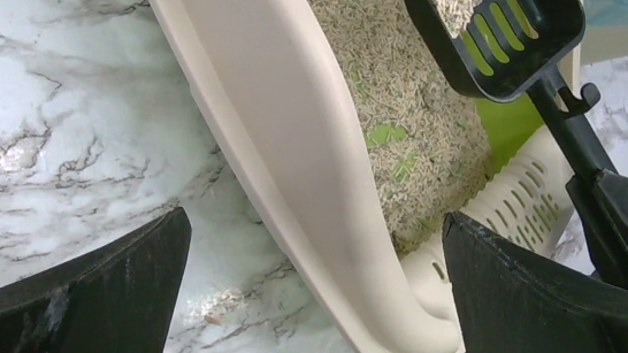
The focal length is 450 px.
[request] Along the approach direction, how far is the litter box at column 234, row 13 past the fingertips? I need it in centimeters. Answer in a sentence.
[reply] Moving straight along its axis, the tool tip reaches the level of the litter box at column 234, row 13 after 9.7 centimeters.
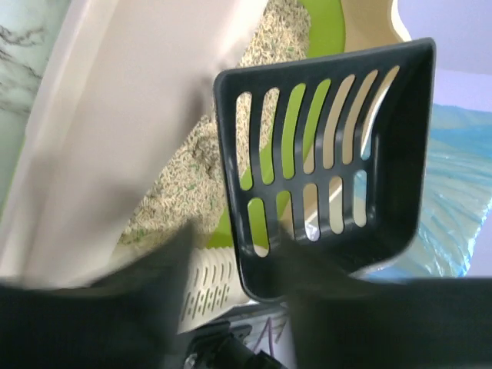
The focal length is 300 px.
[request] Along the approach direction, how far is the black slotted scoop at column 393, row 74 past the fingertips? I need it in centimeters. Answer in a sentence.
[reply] Moving straight along its axis, the tool tip reaches the level of the black slotted scoop at column 393, row 74 after 3.9 centimeters.
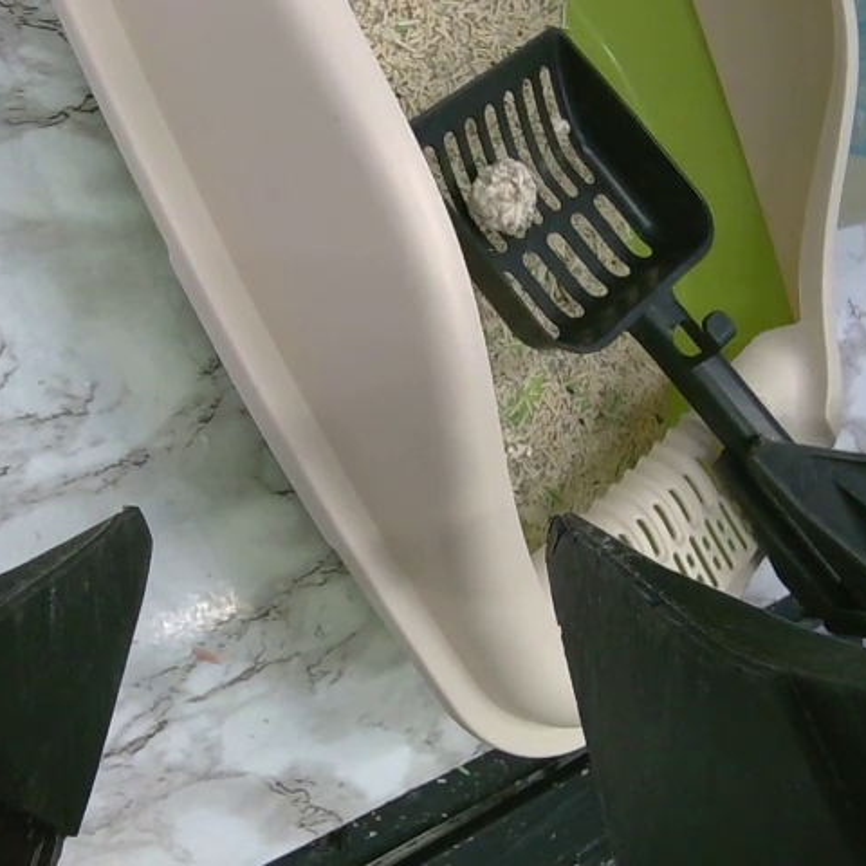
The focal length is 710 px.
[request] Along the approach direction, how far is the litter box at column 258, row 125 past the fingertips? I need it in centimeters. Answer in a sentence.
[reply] Moving straight along its axis, the tool tip reaches the level of the litter box at column 258, row 125 after 8.4 centimeters.
